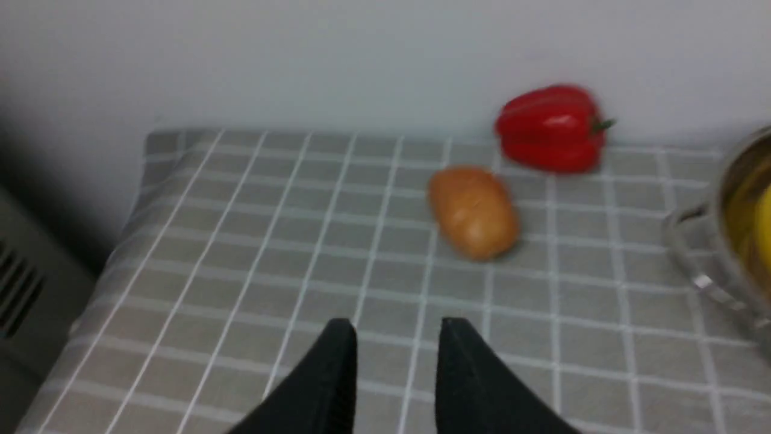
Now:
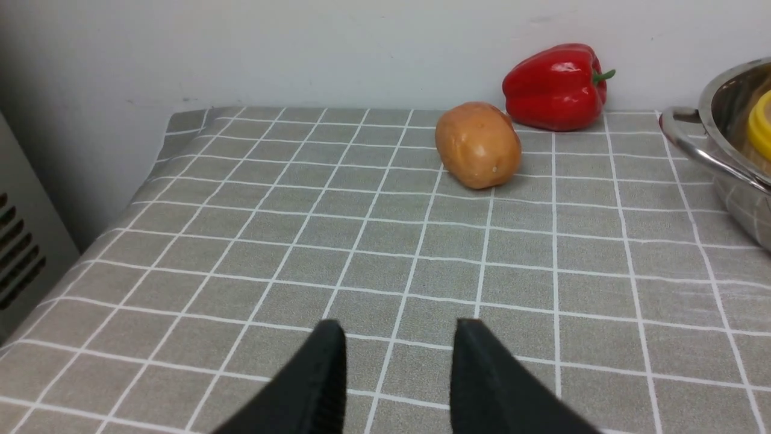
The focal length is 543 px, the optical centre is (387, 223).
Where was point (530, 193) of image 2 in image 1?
[529, 263]
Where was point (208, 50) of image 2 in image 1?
[179, 73]
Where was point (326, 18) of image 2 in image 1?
[308, 46]
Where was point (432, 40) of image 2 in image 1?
[424, 71]
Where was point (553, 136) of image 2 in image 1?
[551, 180]
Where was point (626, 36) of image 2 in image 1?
[634, 73]
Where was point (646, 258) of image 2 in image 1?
[646, 354]
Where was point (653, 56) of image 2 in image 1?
[660, 92]
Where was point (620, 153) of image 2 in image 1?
[621, 207]
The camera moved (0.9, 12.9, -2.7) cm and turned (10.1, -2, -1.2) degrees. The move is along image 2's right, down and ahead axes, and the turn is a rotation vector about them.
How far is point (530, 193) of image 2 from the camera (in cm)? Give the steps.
Same point in image 1: (529, 263)
Lens distortion: small
With the camera's turn undone = (529, 263) rotated by (-10.1, 2, 1.2) degrees = (552, 366)
Parallax in y = 366 - 193 = 173 px
Pixels from centre = 366 - 223 = 143 px
Depth = (focal length * move down - pixels from centre * move ahead) / parallax = (543 * 12.9 - 143 * (-2.7)) / 173 = (7004.7 - (-386.1)) / 173 = 7390.8 / 173 = 42.7 cm
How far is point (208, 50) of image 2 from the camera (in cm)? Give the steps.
Same point in image 1: (179, 73)
Lens distortion: small
With the camera's turn undone = (179, 73) rotated by (-10.1, 2, 1.2) degrees = (209, 170)
Parallax in y = 170 - 50 = 120 px
Pixels from centre = 170 - 223 = -53 px
Depth = (focal length * move down - pixels from centre * move ahead) / parallax = (543 * 12.9 - (-53) * (-2.7)) / 120 = (7004.7 - 143.1) / 120 = 6861.6 / 120 = 57.2 cm
